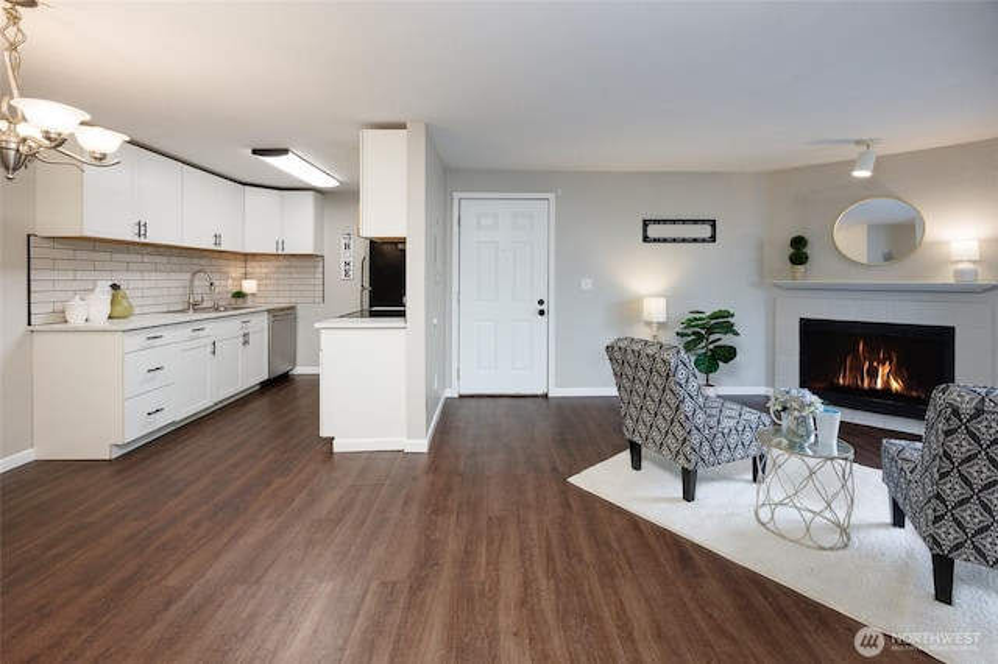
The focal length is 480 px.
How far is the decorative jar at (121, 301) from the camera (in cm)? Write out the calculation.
Edges: (116, 283), (116, 319)
Actual size ≈ 29.3 cm
Size in the image = 319 − 283 = 36 px
Distance = focal length × actual size / size in the image = 480 × 29.3 / 36 = 390.7 cm
